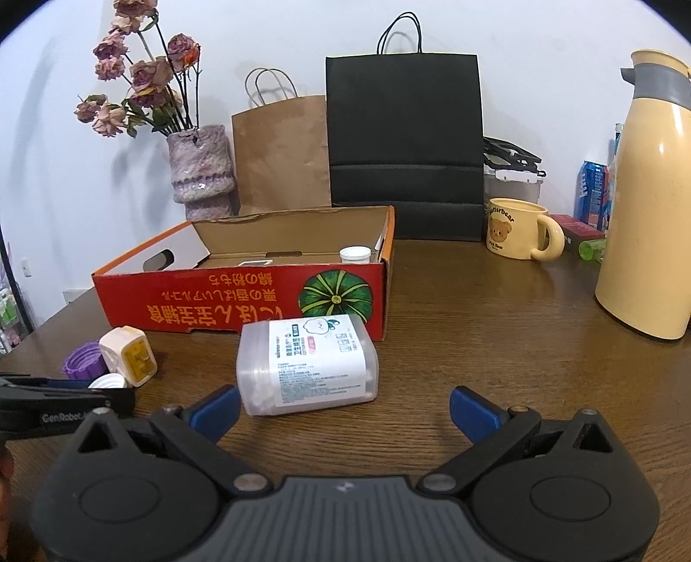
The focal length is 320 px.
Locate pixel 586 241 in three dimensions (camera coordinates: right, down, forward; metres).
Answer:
(0.403, -0.118, 0.419)

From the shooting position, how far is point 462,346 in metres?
0.25

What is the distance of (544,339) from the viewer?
250 mm

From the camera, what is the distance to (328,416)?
198 millimetres

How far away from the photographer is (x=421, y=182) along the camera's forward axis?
18.88 inches

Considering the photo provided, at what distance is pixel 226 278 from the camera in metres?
0.25

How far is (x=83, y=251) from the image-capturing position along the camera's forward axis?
0.83 metres

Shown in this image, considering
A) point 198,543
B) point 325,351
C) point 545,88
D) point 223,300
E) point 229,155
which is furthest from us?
point 229,155

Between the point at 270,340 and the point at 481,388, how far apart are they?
0.15m

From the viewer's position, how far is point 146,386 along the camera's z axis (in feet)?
0.74

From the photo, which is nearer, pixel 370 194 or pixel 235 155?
pixel 370 194

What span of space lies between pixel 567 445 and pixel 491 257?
1.385 ft

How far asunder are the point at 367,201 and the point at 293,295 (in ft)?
1.04

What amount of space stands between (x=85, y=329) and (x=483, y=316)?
1.575ft

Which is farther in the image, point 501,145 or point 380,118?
point 501,145

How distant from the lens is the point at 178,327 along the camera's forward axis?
11.57 inches

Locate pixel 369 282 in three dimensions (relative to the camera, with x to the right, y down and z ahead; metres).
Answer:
(0.017, -0.022, 0.239)

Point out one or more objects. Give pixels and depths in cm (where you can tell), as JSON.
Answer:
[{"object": "brown paper bag", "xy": [281, 151], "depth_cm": 53.8}, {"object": "cream thermos", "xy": [648, 194]}, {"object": "yellow bear mug", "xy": [518, 228], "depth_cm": 40.3}, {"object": "black bag", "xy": [406, 143], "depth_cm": 45.6}]
